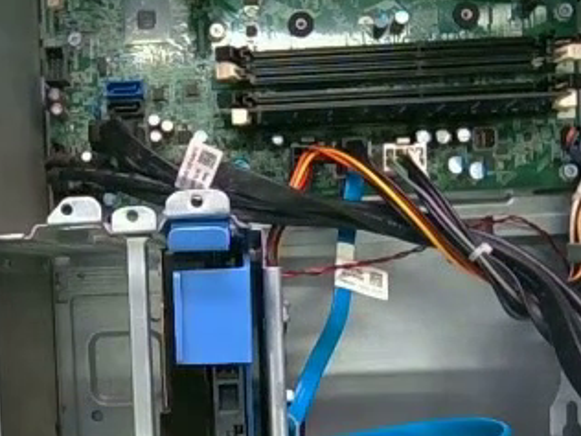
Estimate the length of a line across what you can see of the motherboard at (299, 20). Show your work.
Actual span ≈ 24.5 cm
Endpoints: (45, 20), (578, 20)
Apparent span = 578 − 45 = 533 px
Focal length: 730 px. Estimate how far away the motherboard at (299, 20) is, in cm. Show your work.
Depth = focal length × actual span ÷ apparent span = 730 × 24.5 ÷ 533 = 33.6 cm
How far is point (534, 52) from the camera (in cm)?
32.1
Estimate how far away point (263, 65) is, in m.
0.331
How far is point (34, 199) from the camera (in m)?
0.305
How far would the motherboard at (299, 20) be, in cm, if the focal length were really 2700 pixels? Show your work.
Depth = focal length × actual span ÷ apparent span = 2700 × 24.5 ÷ 533 = 124.1 cm
